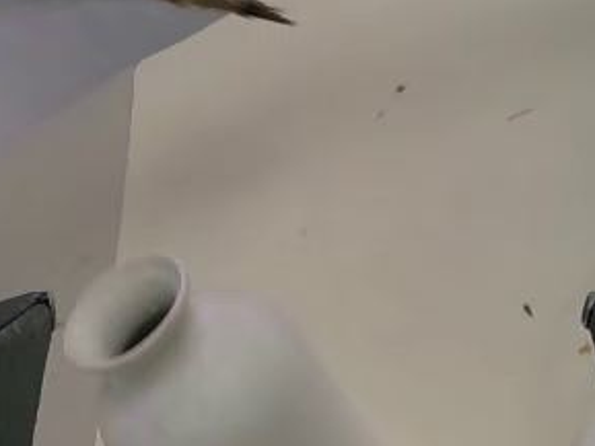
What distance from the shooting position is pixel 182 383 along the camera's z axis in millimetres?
258

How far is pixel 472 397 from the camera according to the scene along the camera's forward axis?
0.345 metres

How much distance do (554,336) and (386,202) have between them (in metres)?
0.142

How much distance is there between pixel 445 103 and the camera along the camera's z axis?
1.625ft

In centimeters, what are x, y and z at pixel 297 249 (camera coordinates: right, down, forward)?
(-0.1, 1.6, 47.2)

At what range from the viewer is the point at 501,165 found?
434mm

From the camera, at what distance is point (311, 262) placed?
1.500 ft

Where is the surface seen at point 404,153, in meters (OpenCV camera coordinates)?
(0.062, -0.040, 0.482)

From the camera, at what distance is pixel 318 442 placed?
301 millimetres

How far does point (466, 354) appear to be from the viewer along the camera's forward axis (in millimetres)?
363

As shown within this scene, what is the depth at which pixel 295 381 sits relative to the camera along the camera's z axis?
290 mm

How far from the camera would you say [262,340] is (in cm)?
28.2

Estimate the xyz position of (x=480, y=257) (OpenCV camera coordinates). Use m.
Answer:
(0.087, 0.017, 0.397)
